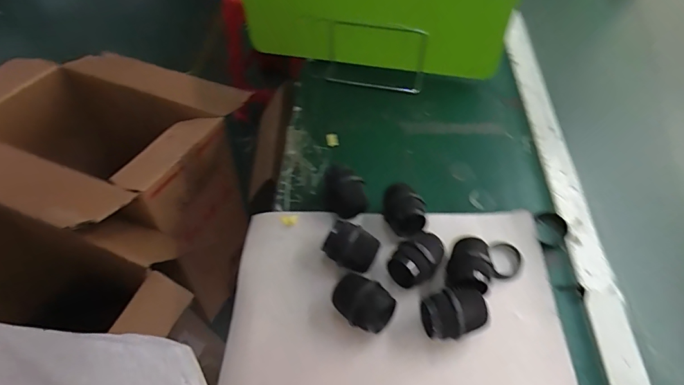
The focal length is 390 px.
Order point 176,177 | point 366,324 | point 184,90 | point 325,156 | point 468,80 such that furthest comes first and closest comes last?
1. point 184,90
2. point 176,177
3. point 468,80
4. point 325,156
5. point 366,324

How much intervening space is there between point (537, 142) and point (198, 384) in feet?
1.648

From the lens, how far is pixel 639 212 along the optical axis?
1.822ft

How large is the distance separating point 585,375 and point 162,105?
40.84 inches

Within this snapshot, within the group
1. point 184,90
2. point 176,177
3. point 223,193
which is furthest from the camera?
point 184,90

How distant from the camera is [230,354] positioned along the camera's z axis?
1.285ft

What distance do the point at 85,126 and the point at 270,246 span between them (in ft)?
2.815

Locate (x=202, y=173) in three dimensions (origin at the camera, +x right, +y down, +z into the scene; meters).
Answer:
(-0.307, -0.041, 0.868)

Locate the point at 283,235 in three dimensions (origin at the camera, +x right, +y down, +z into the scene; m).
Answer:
(-0.069, 0.051, 0.467)

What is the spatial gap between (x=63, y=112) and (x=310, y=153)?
83.5 centimetres

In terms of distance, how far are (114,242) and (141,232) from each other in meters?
0.054

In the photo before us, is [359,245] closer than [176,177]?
Yes

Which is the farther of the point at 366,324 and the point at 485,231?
the point at 485,231

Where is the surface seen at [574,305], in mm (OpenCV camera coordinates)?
(245, 119, 412)

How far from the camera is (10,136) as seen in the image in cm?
103.5

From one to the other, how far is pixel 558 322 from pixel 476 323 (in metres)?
0.096

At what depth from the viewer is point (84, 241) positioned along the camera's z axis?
0.695 metres

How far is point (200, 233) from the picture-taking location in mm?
900

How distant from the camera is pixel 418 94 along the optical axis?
615mm

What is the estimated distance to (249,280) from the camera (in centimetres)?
43.6

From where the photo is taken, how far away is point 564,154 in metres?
0.534

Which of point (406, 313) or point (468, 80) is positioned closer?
point (406, 313)

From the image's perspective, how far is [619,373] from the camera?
376mm
